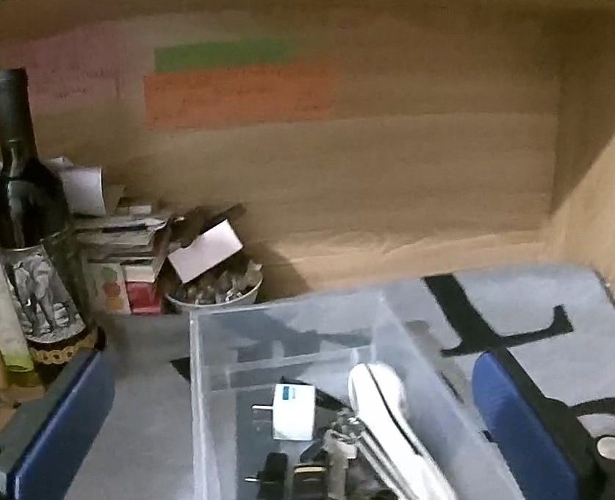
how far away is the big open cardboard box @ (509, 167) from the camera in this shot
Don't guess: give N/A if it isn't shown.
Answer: N/A
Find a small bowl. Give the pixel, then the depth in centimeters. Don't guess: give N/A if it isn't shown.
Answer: (214, 295), 43.8 centimetres
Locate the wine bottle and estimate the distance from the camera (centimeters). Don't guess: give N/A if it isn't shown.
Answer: (30, 229), 29.5 centimetres
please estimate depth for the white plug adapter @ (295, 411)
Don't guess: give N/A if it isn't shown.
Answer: About 30.5 centimetres.
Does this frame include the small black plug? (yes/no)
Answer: Yes.
